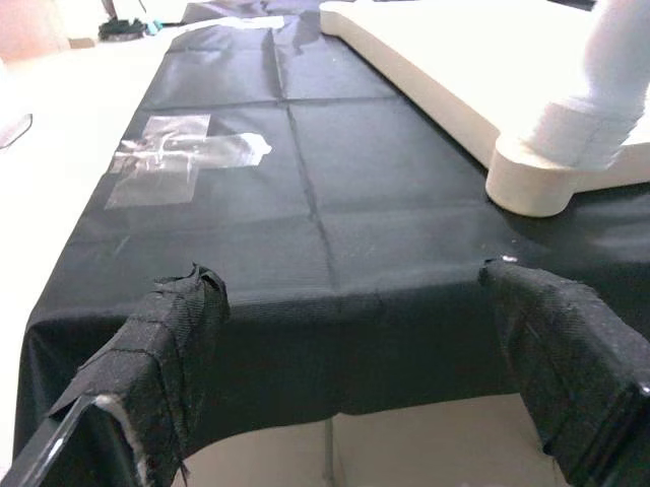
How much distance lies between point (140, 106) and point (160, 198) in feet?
0.62

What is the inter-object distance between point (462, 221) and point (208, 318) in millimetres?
221

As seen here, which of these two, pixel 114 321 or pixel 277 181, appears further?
pixel 277 181

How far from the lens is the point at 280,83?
48.0 centimetres

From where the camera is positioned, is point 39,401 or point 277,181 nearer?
point 39,401

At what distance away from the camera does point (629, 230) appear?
268 mm

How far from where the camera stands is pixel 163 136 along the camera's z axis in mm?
365

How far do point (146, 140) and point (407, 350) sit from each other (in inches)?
11.03

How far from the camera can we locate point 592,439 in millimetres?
66

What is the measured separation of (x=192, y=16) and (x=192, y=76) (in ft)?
1.10

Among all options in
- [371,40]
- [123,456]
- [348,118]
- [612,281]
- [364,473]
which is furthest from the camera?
[364,473]

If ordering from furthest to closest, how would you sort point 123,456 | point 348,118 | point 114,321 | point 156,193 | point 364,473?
point 364,473 → point 348,118 → point 156,193 → point 114,321 → point 123,456

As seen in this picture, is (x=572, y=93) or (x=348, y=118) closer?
(x=572, y=93)

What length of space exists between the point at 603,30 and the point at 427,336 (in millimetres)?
180

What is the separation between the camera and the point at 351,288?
0.23 metres

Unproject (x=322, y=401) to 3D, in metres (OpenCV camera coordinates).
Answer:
(-0.004, 0.093, 0.250)

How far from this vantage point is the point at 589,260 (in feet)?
0.81

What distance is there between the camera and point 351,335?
228 millimetres

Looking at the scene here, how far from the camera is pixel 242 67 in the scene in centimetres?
52.5

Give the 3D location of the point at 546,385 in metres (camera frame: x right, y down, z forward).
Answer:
(0.041, 0.026, 0.078)

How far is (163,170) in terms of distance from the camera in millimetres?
318

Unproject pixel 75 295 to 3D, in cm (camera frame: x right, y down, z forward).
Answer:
(-13.1, 2.5, 21.4)

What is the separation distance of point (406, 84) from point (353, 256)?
0.27 m
